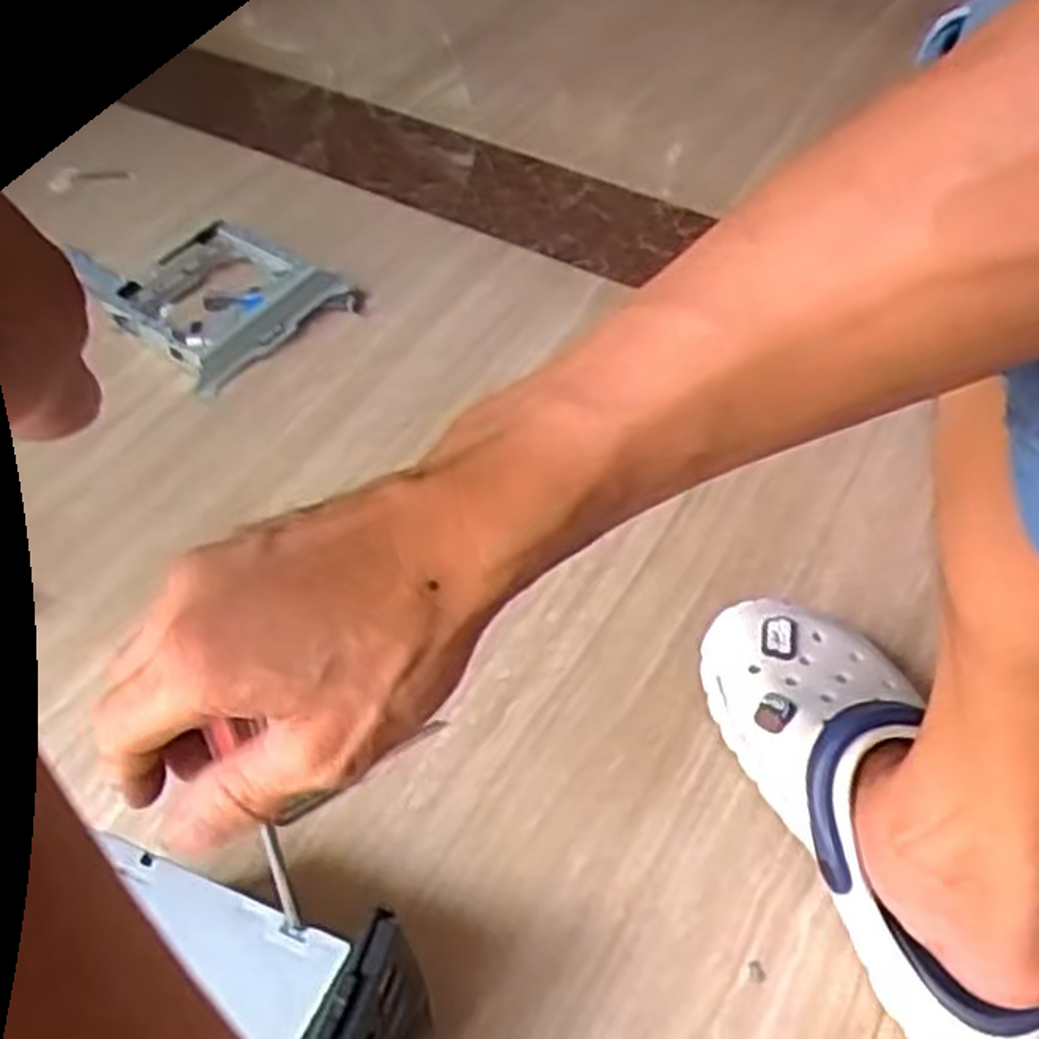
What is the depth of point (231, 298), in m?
0.916
